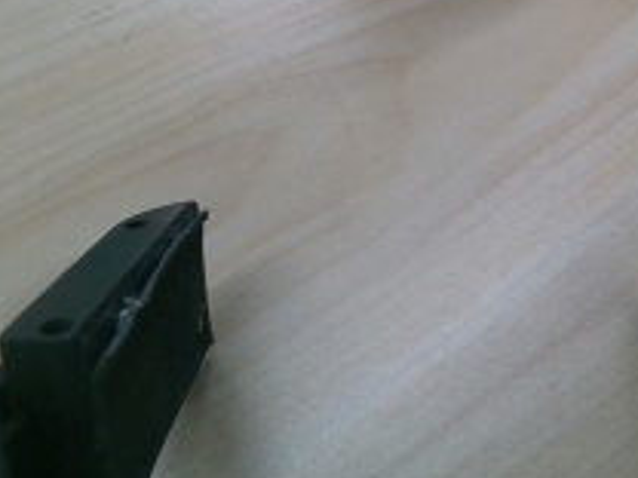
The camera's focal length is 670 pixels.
**is the camera less than 300 mm away from the surface at x=167, y=111
[A] Yes
[B] No**
[A] Yes

**In this image, which is closer: the surface at x=283, y=363 or the surface at x=363, y=102?
[A] the surface at x=363, y=102
[B] the surface at x=283, y=363**
[B] the surface at x=283, y=363

**Estimate the distance that separates the surface at x=167, y=111 and the surface at x=363, y=102.
[A] 55 mm
[B] 38 mm**
[B] 38 mm

**Tell me if the surface at x=403, y=252 is beyond 160 mm from the camera.
[A] Yes
[B] No**
[B] No

